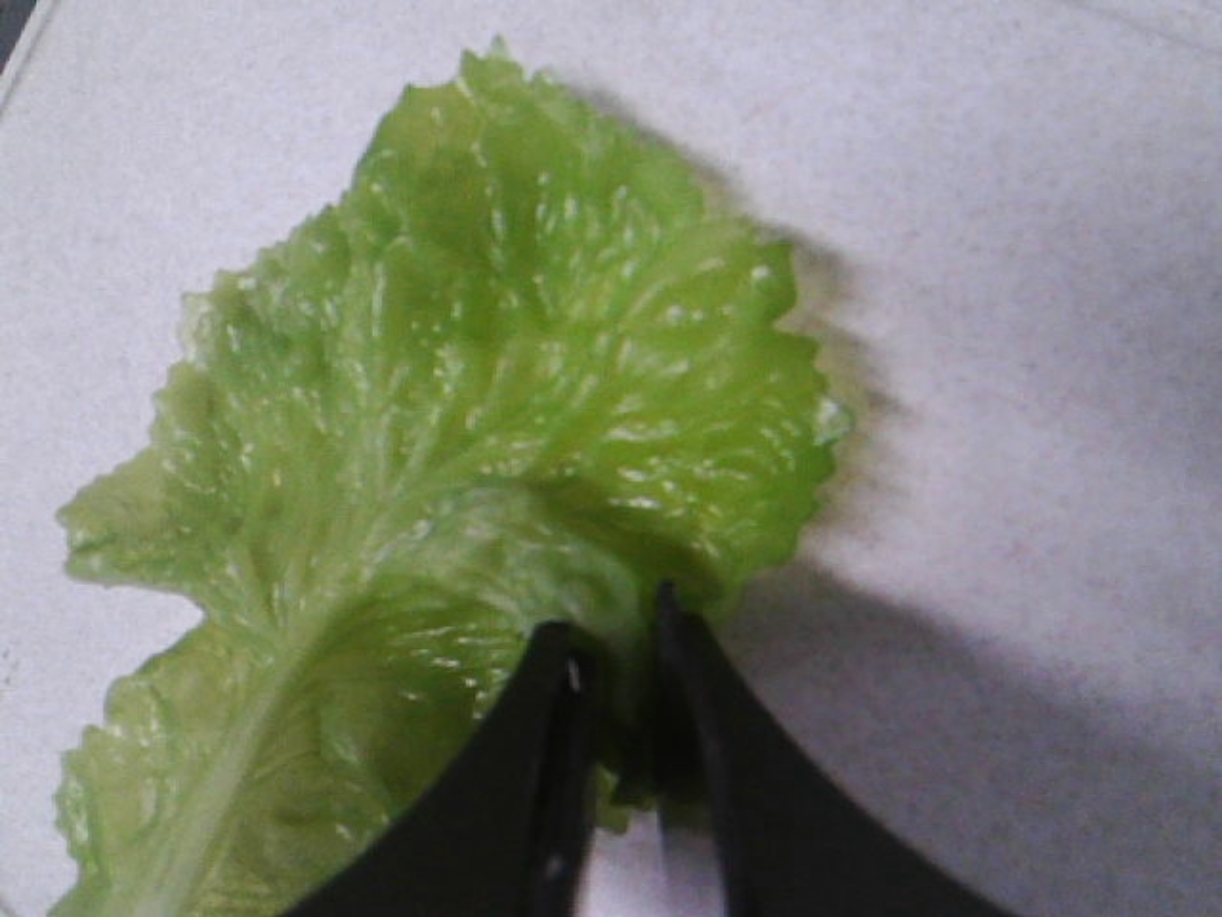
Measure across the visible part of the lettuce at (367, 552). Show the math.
True size ≈ 12.8 cm
Endpoints: (74, 857), (708, 200)
Size in the image = sqrt((708 - 74)^2 + (857 - 200)^2) = 913 px
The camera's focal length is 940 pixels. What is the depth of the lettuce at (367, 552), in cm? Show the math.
Depth = focal length * true size / size in the image = 940 * 12.8 / 913 = 13.2 cm
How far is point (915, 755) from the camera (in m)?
0.123
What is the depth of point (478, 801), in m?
0.076
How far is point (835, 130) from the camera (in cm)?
13.4
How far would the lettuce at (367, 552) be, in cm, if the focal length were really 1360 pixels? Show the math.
Depth = focal length * true size / size in the image = 1360 * 12.8 / 913 = 19.1 cm
